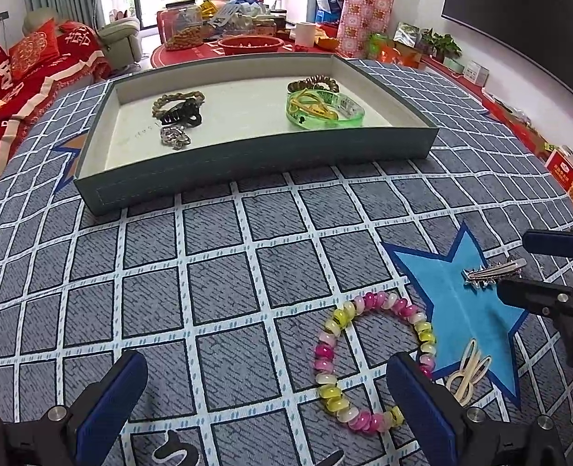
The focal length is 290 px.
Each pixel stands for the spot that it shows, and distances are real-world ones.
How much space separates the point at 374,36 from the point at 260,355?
2756 millimetres

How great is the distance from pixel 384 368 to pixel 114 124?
0.32m

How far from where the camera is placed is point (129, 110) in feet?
0.90

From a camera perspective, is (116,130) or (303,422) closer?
(303,422)

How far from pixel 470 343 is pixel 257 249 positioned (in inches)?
5.47

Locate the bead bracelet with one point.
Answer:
(374, 361)

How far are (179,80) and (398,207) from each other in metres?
0.29

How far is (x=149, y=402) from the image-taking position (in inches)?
4.03

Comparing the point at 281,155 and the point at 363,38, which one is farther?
the point at 363,38

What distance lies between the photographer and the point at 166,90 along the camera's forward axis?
0.30m

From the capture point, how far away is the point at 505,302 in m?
0.14

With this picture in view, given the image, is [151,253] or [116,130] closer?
[151,253]

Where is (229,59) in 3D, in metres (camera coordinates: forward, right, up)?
(0.306, -0.066, 0.220)

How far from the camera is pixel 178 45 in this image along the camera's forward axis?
88.3 cm

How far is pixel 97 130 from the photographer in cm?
20.1

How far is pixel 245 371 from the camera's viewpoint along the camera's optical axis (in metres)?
0.12

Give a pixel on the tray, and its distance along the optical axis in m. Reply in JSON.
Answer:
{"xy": [263, 167], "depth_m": 0.197}

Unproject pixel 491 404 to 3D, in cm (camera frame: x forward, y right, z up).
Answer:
(10.9, 12.1, -9.1)

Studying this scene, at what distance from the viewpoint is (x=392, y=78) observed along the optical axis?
41.1 centimetres
